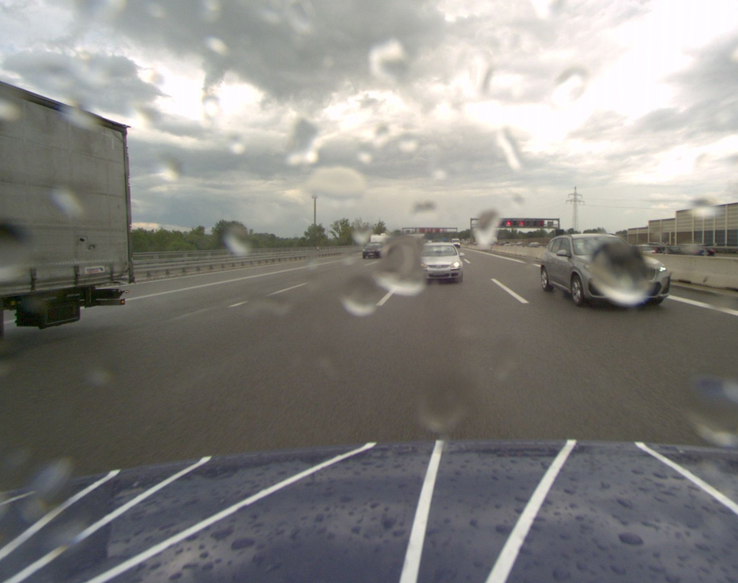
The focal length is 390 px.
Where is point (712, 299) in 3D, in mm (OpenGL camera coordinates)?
(8488, -252, -8280)

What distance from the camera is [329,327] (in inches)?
321

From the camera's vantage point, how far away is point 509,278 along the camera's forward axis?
50.5 ft

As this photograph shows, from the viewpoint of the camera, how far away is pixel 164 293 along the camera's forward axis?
15565 millimetres

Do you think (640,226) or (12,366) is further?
(640,226)

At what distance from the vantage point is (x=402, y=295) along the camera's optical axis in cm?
1204

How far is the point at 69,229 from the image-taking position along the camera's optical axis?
24.9 feet

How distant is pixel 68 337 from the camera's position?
8.40 meters

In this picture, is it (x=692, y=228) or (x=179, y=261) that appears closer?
(x=179, y=261)

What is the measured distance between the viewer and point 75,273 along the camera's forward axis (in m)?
7.75

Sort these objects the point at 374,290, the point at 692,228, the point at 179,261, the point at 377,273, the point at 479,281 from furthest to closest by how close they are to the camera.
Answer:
the point at 692,228
the point at 179,261
the point at 377,273
the point at 479,281
the point at 374,290

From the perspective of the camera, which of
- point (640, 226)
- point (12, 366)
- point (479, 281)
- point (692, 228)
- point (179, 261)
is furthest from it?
point (640, 226)

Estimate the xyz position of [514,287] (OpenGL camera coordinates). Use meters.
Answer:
(4.96, 0.12, -12.48)

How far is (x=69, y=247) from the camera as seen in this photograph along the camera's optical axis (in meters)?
7.62

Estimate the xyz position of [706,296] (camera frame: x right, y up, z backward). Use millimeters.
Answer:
(8576, -185, -8540)

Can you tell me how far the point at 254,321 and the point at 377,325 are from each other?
2877 millimetres

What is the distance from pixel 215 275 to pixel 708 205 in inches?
2145

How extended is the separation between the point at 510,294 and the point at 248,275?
614 inches

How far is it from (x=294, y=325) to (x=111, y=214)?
13.2 ft

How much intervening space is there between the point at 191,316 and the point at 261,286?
6.10 m

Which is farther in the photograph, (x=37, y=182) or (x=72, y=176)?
(x=72, y=176)

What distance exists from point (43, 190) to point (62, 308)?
76.1 inches

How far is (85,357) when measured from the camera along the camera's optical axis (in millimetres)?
7097
